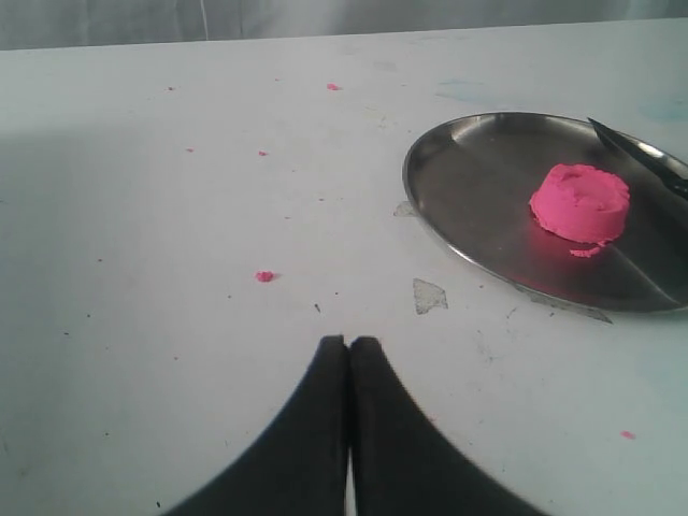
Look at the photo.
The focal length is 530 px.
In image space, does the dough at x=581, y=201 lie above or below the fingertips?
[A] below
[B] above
B
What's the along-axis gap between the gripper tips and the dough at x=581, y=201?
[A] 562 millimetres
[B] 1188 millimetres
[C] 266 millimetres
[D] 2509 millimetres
C
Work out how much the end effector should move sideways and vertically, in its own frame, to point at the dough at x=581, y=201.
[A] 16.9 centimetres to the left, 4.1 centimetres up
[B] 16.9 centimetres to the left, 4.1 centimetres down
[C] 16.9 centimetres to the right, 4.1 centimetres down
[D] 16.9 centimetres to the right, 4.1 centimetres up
C
